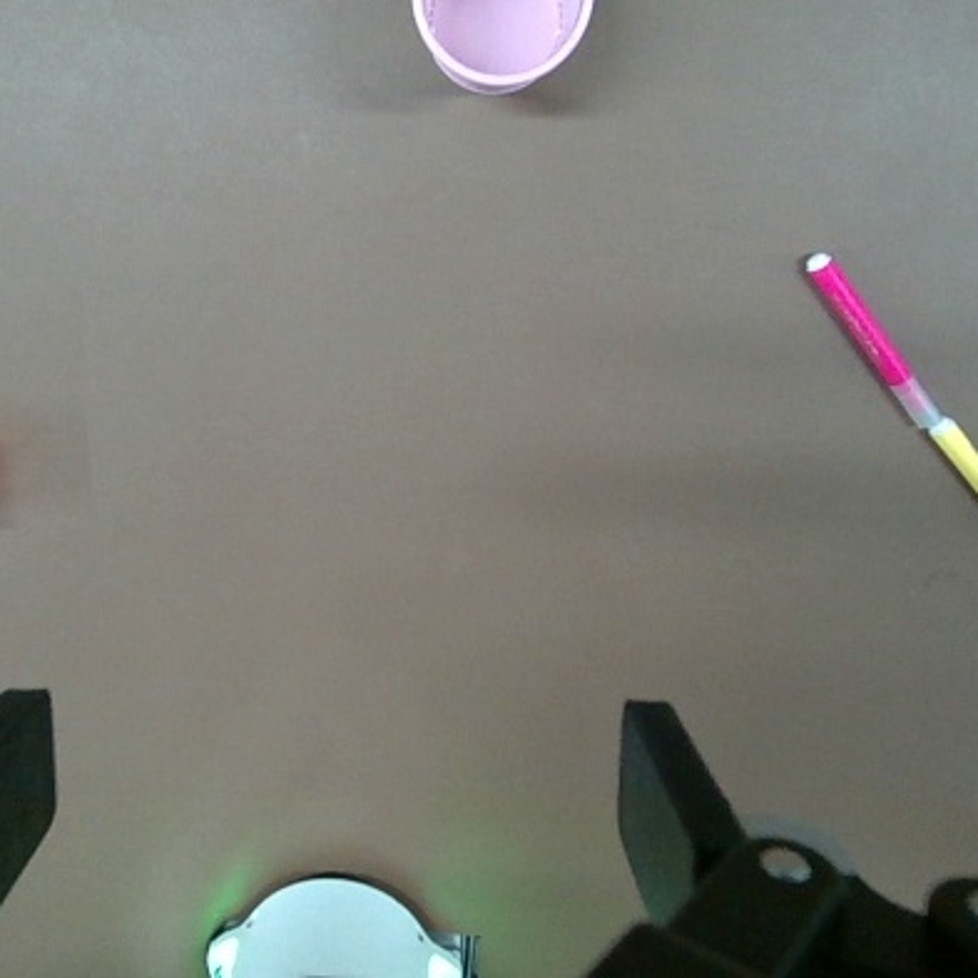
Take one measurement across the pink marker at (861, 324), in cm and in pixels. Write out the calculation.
Actual size ≈ 13.5 cm
Edges: (813, 254), (932, 426)
Size in pixels = √((932 - 813)² + (426 - 254)²) = 209 px
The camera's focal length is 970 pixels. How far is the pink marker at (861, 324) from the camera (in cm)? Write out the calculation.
Depth = focal length × actual size / size in pixels = 970 × 13.5 / 209 = 62.7 cm
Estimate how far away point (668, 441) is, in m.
0.618
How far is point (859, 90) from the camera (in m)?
0.568
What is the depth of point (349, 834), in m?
0.693
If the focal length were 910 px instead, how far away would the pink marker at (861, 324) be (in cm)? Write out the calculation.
Depth = focal length × actual size / size in pixels = 910 × 13.5 / 209 = 58.8 cm
